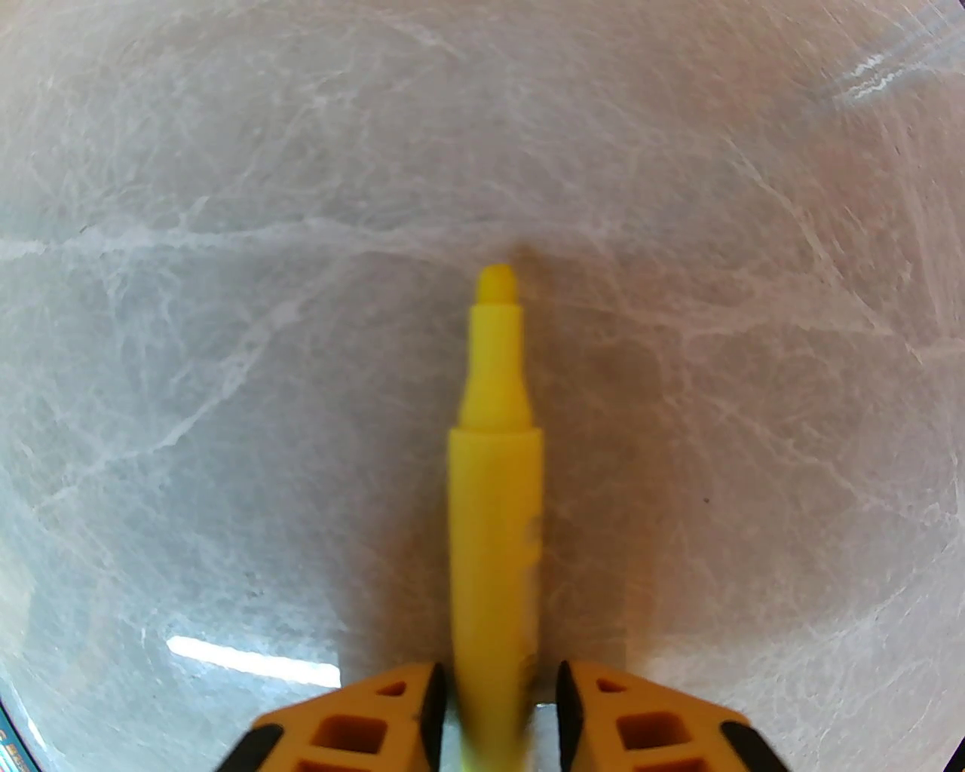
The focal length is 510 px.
### Follow the gripper's pointing line: does it get within 3.1 cm of the yellow pen near x=494, y=443? Yes or no?
No

### How far does the hand have to reach forward to get level with the yellow pen near x=494, y=443? Answer in a sentence.
In the gripper's forward direction, the gap from the tips to the yellow pen near x=494, y=443 measures 0.5 cm.

